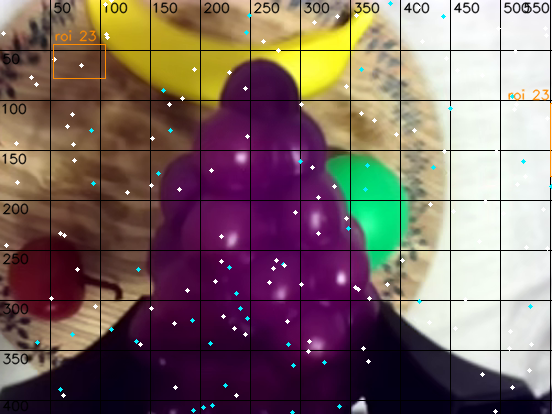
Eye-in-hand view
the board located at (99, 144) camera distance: 23.5cm
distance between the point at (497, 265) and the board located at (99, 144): 31.2cm
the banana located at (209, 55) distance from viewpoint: 20.1cm
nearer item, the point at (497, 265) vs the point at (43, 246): the point at (43, 246)
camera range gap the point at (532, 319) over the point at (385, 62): 9.9cm
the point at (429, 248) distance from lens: 28.3cm
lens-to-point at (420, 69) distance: 25.0cm
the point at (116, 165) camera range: 24.1cm
